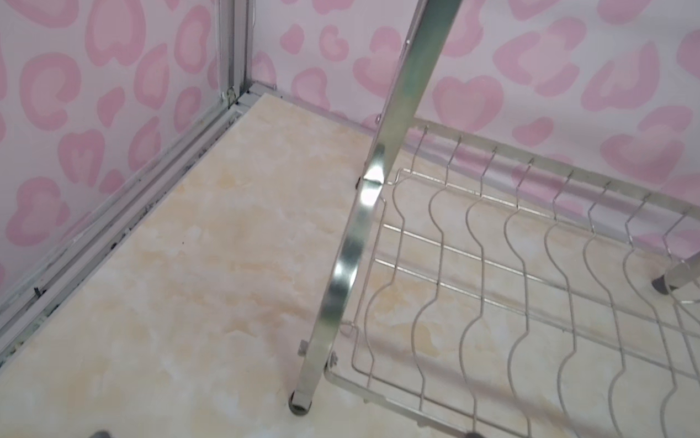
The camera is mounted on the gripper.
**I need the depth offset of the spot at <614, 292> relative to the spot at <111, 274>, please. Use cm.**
13.3 cm more distance.

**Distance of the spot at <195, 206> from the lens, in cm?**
Roughly 34.7 cm from the viewpoint.

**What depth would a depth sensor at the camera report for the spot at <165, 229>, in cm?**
Somewhere near 32.2 cm.

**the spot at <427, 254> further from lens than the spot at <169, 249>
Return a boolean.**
True

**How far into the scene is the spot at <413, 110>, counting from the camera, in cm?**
Roughly 17.1 cm.

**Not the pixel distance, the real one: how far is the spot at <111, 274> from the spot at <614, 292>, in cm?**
Close to 47.5 cm.

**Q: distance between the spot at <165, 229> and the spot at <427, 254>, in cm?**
Looks like 25.4 cm.

